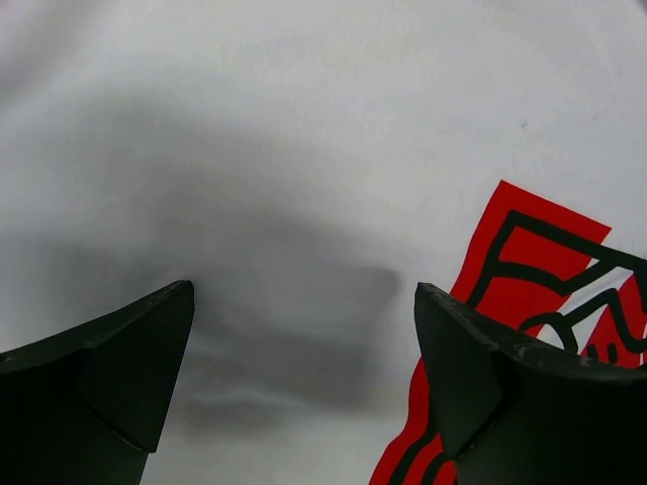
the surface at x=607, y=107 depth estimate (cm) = 17.2
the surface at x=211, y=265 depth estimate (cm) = 15.3
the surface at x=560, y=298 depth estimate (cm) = 19.2
